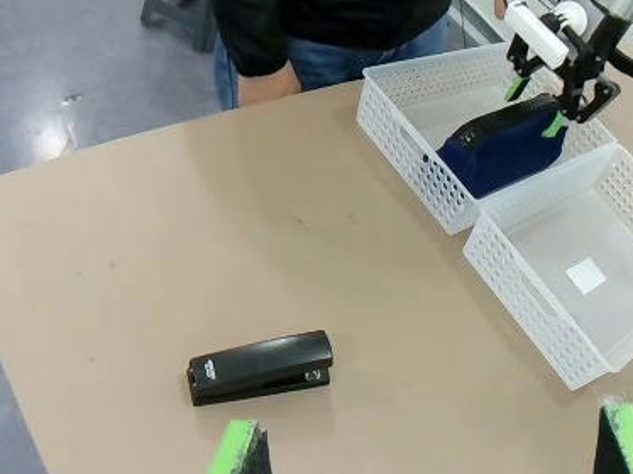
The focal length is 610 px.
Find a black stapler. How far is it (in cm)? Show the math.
Pixel: (259, 366)
Edges: (189, 380), (332, 356)
Span in the image = sqrt((332 - 189)^2 + (380 - 356)^2) = 145 px
True span ≈ 11.6 cm
Distance from the camera = focal length * true span / span in the image = 610 * 11.6 / 145 = 48.8 cm
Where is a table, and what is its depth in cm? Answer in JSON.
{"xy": [105, 253], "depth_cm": 51.2}
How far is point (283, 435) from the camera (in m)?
0.483
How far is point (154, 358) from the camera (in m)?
0.478
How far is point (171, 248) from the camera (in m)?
0.541
